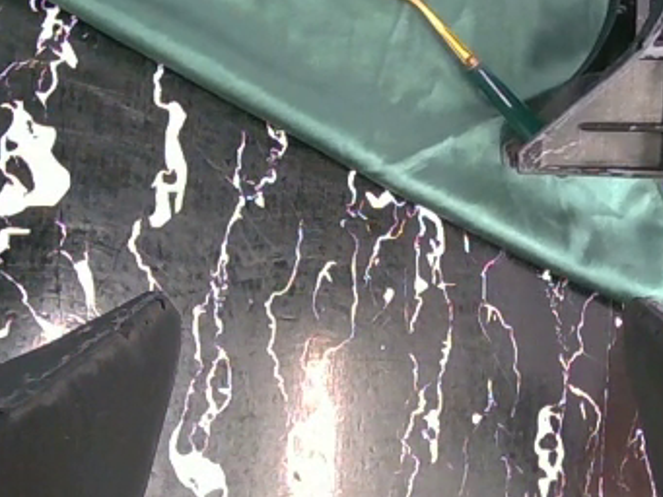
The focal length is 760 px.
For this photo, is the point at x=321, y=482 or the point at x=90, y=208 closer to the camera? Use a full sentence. Between the point at x=321, y=482 and the point at x=90, y=208, the lens is nearest to the point at x=90, y=208.
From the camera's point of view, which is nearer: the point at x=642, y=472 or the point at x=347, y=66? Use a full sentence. Comparing the point at x=642, y=472 with the point at x=347, y=66, the nearer to the camera is the point at x=347, y=66.
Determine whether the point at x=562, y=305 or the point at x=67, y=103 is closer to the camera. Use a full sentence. In the comparison between the point at x=562, y=305 and the point at x=67, y=103, the closer to the camera is the point at x=67, y=103.
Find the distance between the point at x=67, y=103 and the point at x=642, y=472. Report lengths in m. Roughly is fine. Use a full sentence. The 3D distance between the point at x=67, y=103 and the point at x=642, y=472 comes to 0.42 metres.
